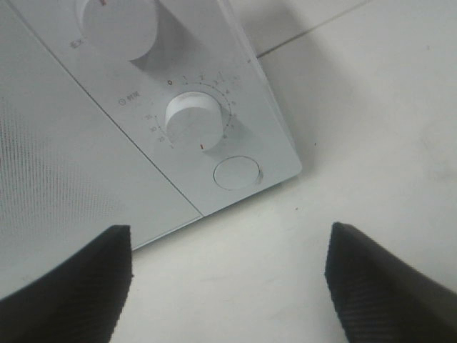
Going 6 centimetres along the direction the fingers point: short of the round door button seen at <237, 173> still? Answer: Yep.
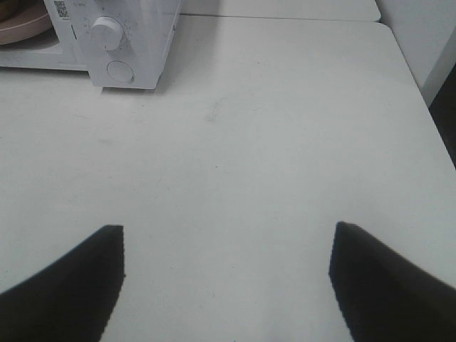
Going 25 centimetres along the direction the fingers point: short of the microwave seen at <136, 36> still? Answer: Yep.
